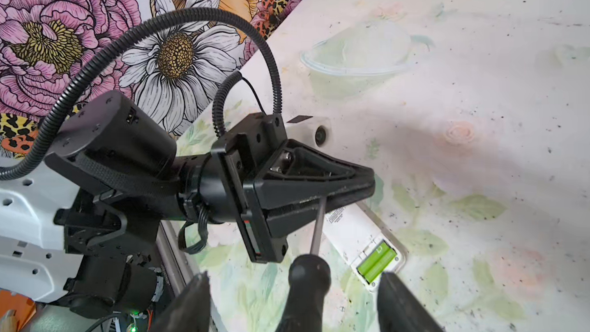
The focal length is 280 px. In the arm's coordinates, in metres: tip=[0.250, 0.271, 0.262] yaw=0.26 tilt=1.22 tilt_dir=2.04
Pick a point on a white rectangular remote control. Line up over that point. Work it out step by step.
White rectangular remote control: at (346, 232)
Where the gripper would land: (290, 289)
Offset right in the image ≈ -0.054 m, ignoring height (the point only appears right of the landing spot because of the viewpoint)
Offset up in the image ≈ 0.105 m
Image right, in the arm's axes = (cos(yaw), sin(yaw)) = (cos(0.26), sin(0.26)) = (0.966, 0.257)
Image up, in the arm's axes = (-sin(yaw), cos(yaw)) = (-0.257, 0.966)
Move = offset right · image right + offset up · image up = -0.054 · (0.966, 0.257) + 0.105 · (-0.257, 0.966) = (-0.079, 0.088) m
Target = tip + move = (0.250, 0.271) + (-0.079, 0.088) = (0.171, 0.359) m
Length of the move = √((-0.079)² + 0.088²) = 0.118 m
Lined up before the move (within 0.02 m)? 0.118 ≥ 0.02, so no
